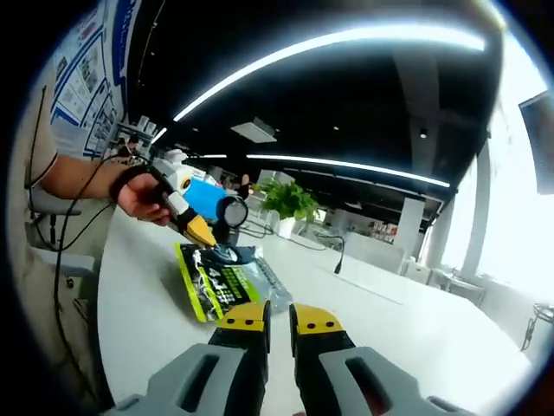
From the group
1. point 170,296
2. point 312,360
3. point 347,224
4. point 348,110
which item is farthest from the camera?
point 347,224

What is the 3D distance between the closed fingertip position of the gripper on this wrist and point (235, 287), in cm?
12.9

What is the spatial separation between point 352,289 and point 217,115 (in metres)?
4.732

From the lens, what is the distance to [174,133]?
5.098 m

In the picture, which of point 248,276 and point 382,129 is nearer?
point 248,276

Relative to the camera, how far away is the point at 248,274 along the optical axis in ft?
0.838

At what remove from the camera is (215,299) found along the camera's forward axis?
0.602 feet

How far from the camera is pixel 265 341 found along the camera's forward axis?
6.6 cm

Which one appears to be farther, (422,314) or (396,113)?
(396,113)

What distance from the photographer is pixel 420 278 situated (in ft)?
7.032

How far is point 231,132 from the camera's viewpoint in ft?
14.935

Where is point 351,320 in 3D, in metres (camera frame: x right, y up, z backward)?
(0.111, -0.182, -0.261)

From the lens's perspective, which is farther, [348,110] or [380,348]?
[348,110]

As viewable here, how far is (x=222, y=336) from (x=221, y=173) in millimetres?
5983

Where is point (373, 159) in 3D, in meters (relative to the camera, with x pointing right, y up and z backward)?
(1.906, 1.185, -3.607)

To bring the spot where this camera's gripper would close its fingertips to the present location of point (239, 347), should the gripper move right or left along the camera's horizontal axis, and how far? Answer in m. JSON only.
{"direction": "left", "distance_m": 0.031}

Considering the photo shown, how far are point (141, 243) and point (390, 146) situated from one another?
3.702 meters

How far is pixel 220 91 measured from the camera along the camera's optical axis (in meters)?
2.669

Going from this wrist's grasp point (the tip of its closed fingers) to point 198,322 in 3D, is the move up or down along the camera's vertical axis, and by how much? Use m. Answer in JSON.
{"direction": "down", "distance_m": 0.060}

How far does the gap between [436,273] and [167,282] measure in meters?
2.625

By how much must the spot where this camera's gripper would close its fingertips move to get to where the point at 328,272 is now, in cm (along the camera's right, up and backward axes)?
(12.0, -13.1, -42.2)

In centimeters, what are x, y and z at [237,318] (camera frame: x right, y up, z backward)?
(-2.5, -5.3, -8.0)

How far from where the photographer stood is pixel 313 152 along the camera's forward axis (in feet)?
14.313

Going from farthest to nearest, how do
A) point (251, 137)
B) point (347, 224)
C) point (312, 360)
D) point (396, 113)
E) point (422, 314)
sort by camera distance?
point (347, 224), point (251, 137), point (396, 113), point (422, 314), point (312, 360)

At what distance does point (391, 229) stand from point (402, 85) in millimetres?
3978

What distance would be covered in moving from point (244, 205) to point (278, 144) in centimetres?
443.1

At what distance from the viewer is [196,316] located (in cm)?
16.1
